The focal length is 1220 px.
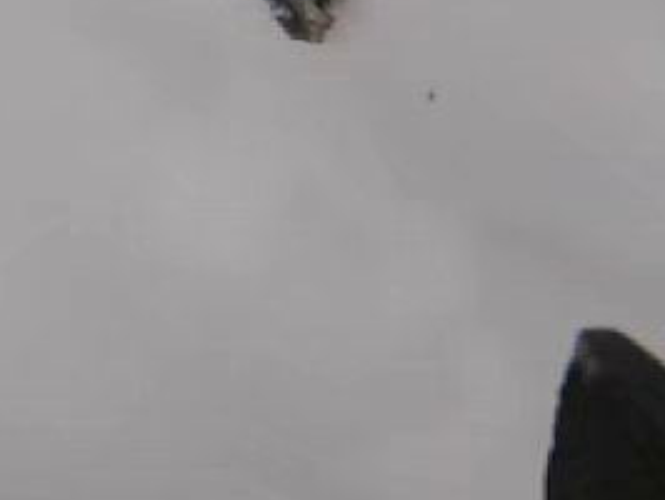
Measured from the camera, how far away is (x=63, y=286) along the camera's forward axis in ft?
0.90

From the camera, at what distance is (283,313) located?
0.881 ft

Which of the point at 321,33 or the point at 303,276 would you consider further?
the point at 303,276

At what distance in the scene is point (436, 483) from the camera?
0.911 feet

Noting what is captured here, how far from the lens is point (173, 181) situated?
0.26 meters

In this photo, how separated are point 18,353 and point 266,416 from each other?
59 millimetres

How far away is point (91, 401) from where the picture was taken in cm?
28.4

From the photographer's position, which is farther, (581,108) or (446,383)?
(446,383)

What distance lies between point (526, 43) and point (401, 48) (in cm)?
2.4

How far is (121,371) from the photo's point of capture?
0.918ft

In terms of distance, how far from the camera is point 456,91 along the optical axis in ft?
0.80

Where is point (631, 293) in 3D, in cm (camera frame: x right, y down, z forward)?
(5.9, 0.8, 25.5)

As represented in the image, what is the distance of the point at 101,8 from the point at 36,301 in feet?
0.23

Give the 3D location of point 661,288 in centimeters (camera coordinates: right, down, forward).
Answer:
(6.5, 0.7, 25.3)

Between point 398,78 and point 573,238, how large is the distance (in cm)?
4.8

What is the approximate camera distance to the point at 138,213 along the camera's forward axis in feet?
0.87

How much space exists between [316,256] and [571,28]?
0.232ft

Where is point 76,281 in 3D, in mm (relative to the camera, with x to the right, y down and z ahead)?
(-57, 7, 273)

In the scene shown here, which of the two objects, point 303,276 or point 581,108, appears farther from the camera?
point 303,276

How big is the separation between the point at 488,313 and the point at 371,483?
0.05 m

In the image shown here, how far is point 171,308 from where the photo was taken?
10.72 inches
